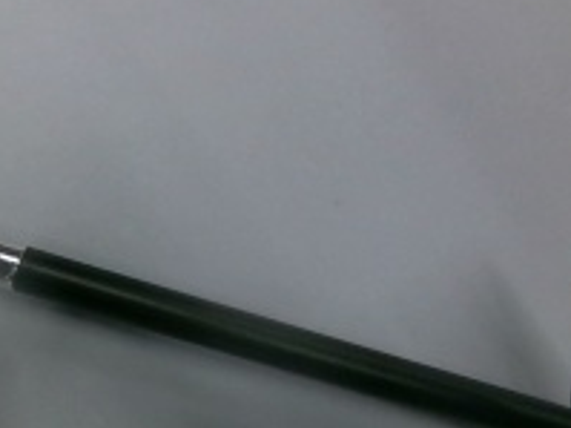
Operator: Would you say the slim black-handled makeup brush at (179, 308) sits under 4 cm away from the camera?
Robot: no
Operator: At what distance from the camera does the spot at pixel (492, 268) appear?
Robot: around 11.3 cm
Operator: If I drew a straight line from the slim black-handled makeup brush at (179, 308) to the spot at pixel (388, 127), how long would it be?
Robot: around 4.8 cm
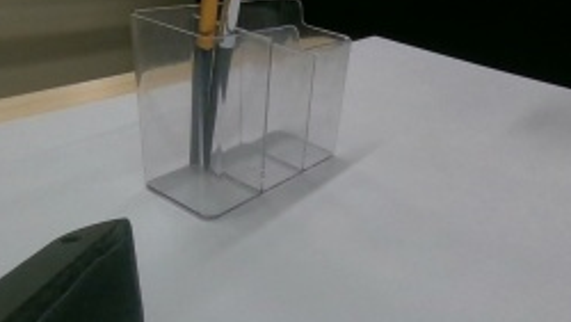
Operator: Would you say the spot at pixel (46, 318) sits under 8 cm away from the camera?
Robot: yes
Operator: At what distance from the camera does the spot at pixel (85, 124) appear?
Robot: around 37.3 cm
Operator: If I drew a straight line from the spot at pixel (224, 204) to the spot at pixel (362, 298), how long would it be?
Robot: around 9.6 cm
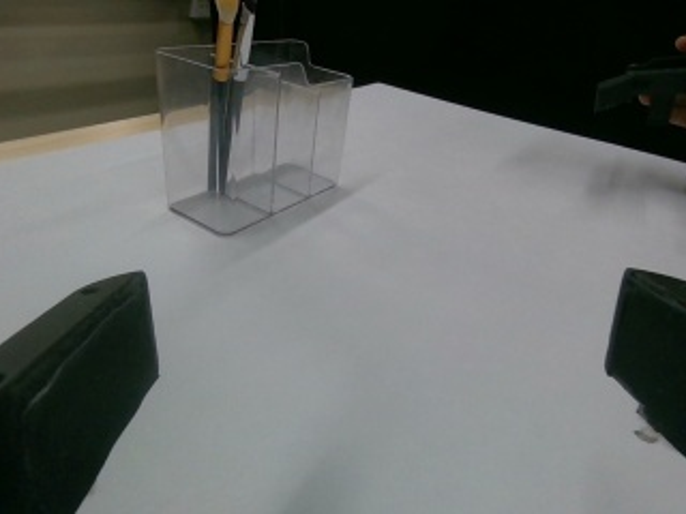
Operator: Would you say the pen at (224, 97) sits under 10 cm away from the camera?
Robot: no
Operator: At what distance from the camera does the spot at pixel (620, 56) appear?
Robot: around 108.0 cm
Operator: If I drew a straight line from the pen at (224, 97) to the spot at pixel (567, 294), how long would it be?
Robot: around 23.4 cm
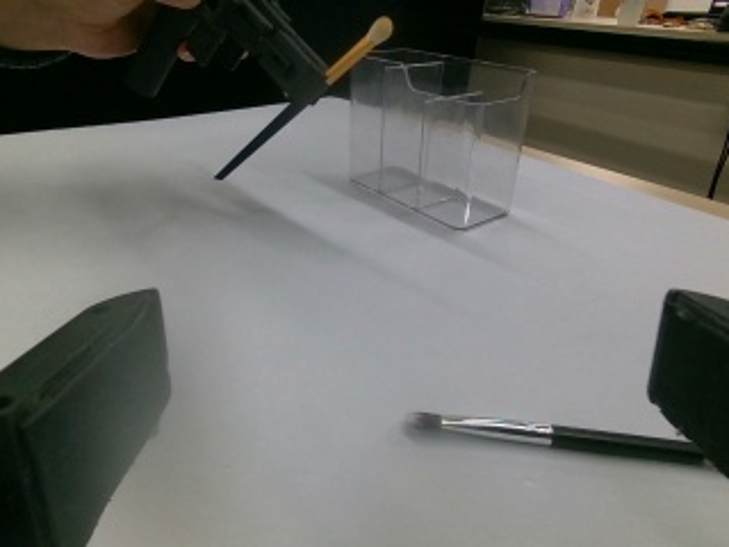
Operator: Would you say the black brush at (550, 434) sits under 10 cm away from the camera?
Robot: no
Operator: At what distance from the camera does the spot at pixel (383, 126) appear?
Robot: around 36.2 cm
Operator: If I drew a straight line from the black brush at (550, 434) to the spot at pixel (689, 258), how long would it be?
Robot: around 20.4 cm
